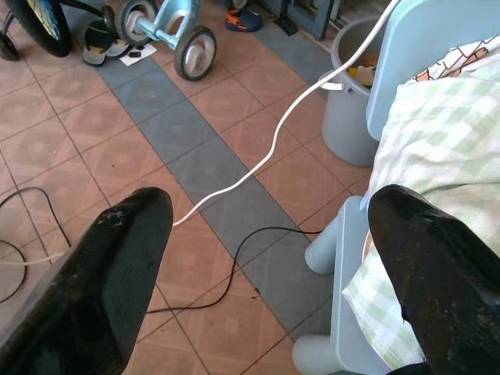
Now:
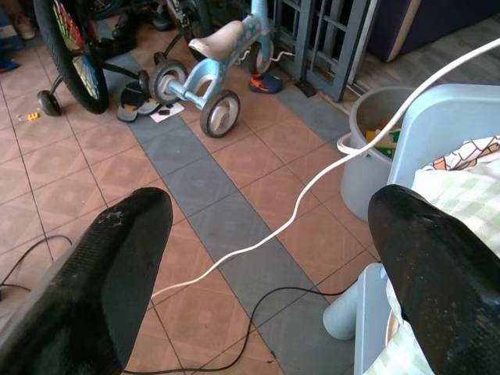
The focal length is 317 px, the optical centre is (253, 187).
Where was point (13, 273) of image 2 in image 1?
out of view
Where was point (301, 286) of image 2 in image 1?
[284, 226]
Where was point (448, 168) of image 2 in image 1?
[432, 79]
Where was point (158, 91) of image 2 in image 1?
[126, 29]
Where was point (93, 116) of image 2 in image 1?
[56, 60]
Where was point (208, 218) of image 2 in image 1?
[187, 164]
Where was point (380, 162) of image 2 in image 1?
[361, 96]
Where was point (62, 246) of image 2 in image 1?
[37, 198]
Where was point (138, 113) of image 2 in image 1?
[106, 56]
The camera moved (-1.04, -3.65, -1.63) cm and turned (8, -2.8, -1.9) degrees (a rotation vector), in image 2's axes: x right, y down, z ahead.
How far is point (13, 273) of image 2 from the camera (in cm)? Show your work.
Match in image 1: out of view, so can't triangulate
Estimated depth ≈ 86.3 cm
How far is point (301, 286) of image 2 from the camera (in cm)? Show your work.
Match in image 1: (284, 226)
Lens distortion: small
Without the rotation = (284, 226) rotated by (-8, 2.8, 1.9) degrees = (299, 274)
Parallax in y = 274 − 286 = -12 px
Pixels from centre = 274 − 187 = 87 px
Depth = (focal length × move down − pixels from centre × move ahead) / parallax = (317 × (-3.65) − 87 × (-1.63)) / (-12) = (-1157.05 − (-141.81)) / (-12) = -1015.24 / (-12) = 84.6 cm
